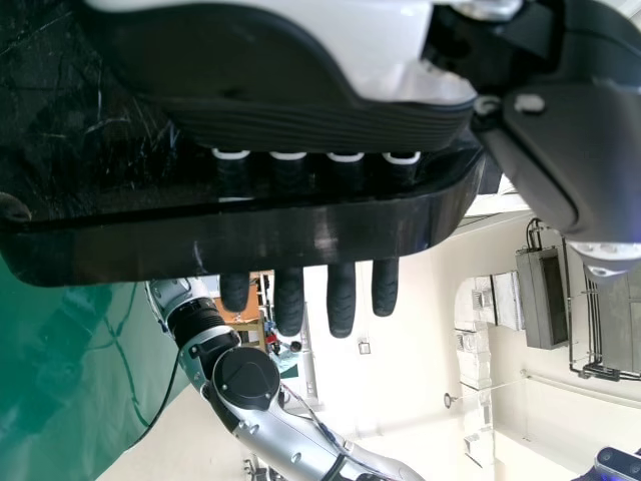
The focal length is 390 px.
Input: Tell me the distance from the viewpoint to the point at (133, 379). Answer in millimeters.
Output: 406 millimeters
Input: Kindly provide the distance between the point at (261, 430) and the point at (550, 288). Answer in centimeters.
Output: 347.5 centimeters
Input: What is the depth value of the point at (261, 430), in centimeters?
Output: 31.7 centimeters
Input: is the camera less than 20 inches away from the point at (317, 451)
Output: yes
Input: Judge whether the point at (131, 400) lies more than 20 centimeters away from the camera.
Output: yes
